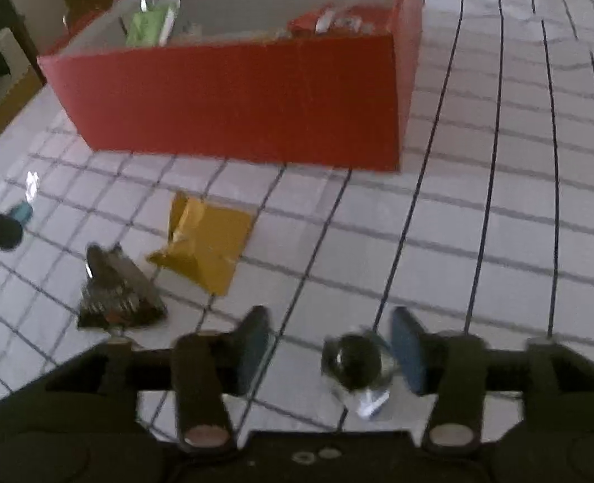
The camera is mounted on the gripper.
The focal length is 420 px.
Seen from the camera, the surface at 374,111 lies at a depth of 22cm.
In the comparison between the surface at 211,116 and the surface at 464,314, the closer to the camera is the surface at 464,314.
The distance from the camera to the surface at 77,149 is 36cm.
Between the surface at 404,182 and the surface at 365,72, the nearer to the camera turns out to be the surface at 365,72.
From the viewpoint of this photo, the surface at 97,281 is 22cm away.
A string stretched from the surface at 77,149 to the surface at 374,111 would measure 29cm.
